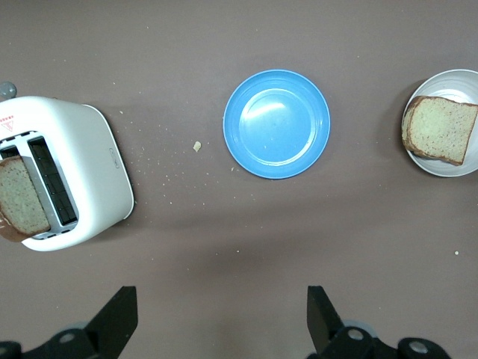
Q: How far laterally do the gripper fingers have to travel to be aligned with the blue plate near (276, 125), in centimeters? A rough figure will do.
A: From here, 8cm right.
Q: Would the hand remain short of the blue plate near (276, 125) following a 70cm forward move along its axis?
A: No.
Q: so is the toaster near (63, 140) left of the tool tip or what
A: Yes.
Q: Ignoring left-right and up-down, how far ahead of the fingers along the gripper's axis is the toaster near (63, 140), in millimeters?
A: 248mm along the approach axis.
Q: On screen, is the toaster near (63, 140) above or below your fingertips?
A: In the photo, the toaster near (63, 140) is above the fingertips.
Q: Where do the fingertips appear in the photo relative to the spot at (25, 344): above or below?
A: The fingertips appear above the spot at (25, 344) in the photo.
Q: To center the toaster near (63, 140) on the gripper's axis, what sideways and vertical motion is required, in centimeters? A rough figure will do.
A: The gripper should go 24cm left and 10cm up.
